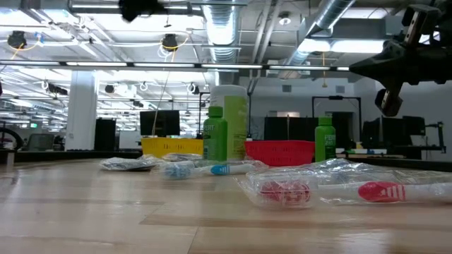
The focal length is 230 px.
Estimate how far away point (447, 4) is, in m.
0.39
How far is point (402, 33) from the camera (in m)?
0.42
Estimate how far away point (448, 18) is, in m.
0.39
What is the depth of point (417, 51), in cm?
36.1
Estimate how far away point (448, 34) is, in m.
0.39
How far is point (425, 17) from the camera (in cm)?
32.6
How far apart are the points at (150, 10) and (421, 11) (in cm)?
41.5
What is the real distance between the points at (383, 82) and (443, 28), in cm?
14.0
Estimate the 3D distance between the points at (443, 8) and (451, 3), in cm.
1.3
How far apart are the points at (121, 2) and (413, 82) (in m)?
0.52
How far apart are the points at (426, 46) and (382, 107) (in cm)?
12.0
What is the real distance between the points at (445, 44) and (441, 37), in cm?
1.8
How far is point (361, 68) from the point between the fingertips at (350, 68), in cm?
1.8
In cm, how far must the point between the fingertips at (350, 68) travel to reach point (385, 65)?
5.2
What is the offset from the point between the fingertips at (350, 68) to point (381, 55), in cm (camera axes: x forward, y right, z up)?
-1.1, 4.7, 1.9
